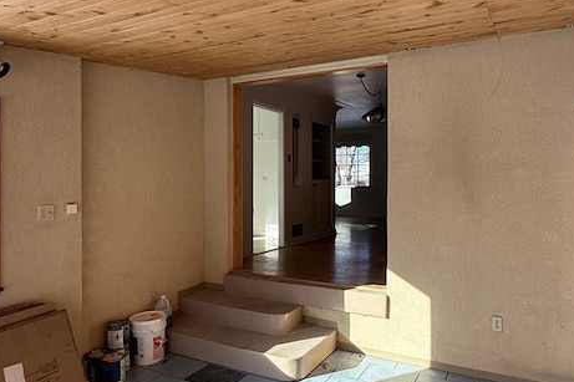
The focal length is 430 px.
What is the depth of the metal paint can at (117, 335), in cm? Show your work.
Endpoints: (117, 319), (117, 351)
Actual size ≈ 25.4 cm
Apparent size = 351 − 319 = 32 px
Distance = focal length × actual size ÷ apparent size = 430 × 25.4 ÷ 32 = 341.3 cm
